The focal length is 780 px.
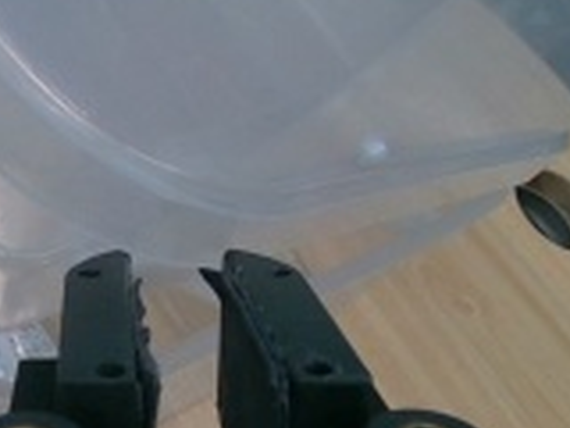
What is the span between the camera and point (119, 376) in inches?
3.10

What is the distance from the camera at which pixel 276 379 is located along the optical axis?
0.079 m

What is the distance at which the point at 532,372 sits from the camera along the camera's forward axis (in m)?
0.344

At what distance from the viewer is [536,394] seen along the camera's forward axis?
1.110 feet

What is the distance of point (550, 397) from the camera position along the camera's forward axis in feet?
1.118

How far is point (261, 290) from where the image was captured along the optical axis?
0.316ft

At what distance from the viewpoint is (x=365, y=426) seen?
0.074 metres

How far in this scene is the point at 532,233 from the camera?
395mm
